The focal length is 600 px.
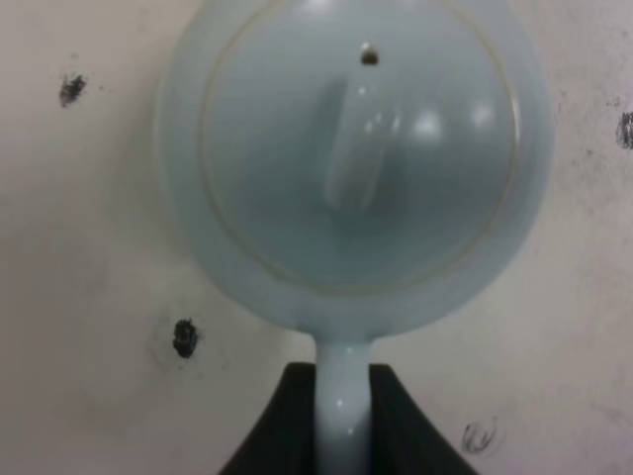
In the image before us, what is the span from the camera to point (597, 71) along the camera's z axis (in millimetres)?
180

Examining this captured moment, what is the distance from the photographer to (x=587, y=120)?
182 millimetres

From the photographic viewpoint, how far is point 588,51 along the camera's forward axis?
180mm

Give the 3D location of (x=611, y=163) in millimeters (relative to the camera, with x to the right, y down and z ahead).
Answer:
(89, -21, 183)

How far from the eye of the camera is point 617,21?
17.8cm

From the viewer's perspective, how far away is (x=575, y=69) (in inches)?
7.13

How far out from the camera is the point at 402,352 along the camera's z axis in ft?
0.653

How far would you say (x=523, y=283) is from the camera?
0.629 feet

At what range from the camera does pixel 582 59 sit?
180 millimetres

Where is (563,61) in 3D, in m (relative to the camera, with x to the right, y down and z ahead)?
(0.073, -0.052, 0.181)

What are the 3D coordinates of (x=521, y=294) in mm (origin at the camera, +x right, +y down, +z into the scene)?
(65, 19, 192)

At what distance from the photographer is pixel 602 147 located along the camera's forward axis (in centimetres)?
18.3
